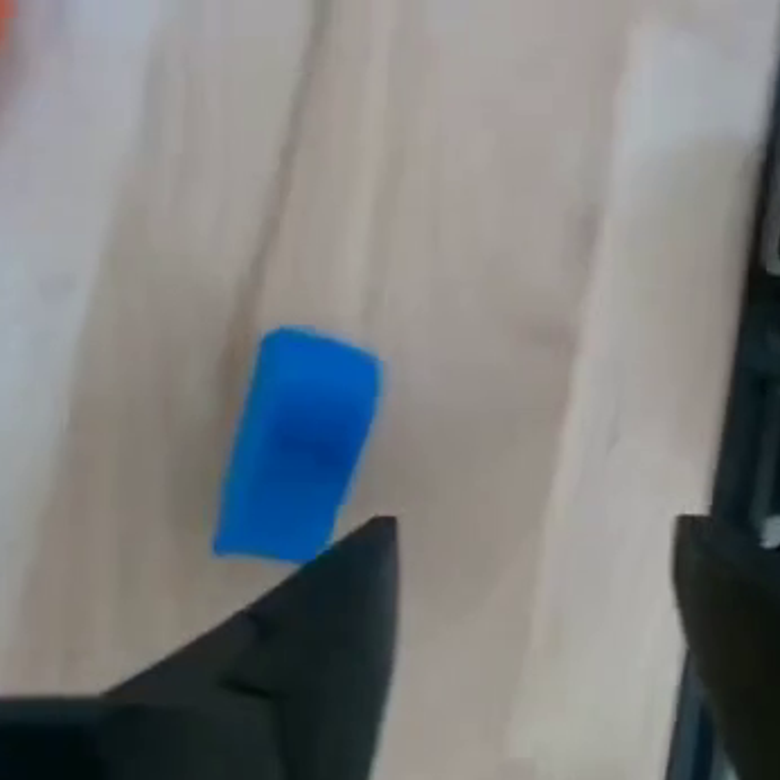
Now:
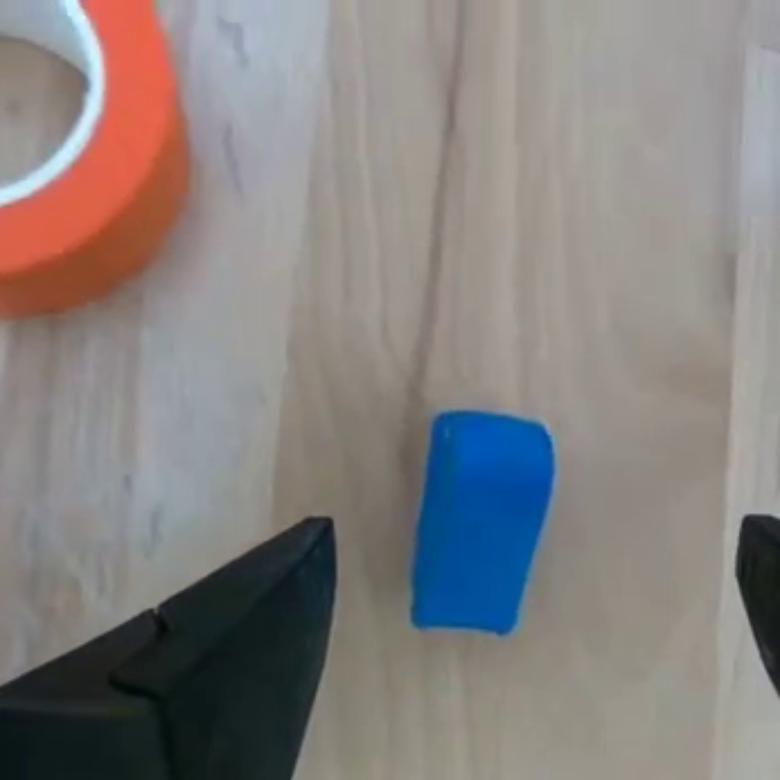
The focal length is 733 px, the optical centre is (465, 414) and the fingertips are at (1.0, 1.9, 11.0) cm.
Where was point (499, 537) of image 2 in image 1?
[315, 463]
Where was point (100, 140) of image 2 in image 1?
out of view
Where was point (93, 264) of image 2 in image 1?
out of view
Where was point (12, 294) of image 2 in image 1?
out of view
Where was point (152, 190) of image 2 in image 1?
out of view
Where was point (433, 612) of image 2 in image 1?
[236, 541]
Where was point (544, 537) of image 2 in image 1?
[363, 464]
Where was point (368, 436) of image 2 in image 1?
[188, 342]
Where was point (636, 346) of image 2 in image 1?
[488, 291]
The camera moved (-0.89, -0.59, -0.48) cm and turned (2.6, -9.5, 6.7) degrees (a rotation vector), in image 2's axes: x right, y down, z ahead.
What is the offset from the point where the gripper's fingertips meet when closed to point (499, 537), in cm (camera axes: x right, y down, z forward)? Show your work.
Same point in image 1: (315, 463)
Lens distortion: small
Corrected for the turn = (315, 463) rotated by (-2.6, 9.5, -6.7) degrees = (446, 505)
Parallax in x = 446 - 499 = -53 px
Pixels from centre = 446 - 465 = -19 px
Depth = (focal length × move right - pixels from centre × move ahead) / parallax = (733 × (-0.89) - (-19) × (-0.48)) / (-53) = (-652.37 - 9.12) / (-53) = -661.49 / (-53) = 12.5 cm
Right of the camera = (x - centre x) × depth / focal length = (499 - 465) × 12.5 / 733 = 0.6 cm
Down from the camera = (y - centre y) × depth / focal length = (537 - 414) × 12.5 / 733 = 2.1 cm
Offset = (right, down, depth) - fingertips = (0.6, 2.1, 12.5) - (1.0, 1.9, 11.0) = (-0.4, 0.2, 1.5) cm
Between the fingers? maybe
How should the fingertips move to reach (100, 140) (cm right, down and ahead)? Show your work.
Same point in image 1: out of view, so can't triangulate
Depth by eye ≈ 10.7 cm
Right of the camera = (x - centre x) × depth / focal length = (100 - 465) × 10.7 / 733 = -5.3 cm
Down from the camera = (y - centre y) × depth / focal length = (140 - 414) × 10.7 / 733 = -4.0 cm
Offset = (right, down, depth) - fingertips = (-5.3, -4.0, 10.7) - (1.0, 1.9, 11.0) = (-6.3, -5.9, -0.3) cm
Between the fingers? no
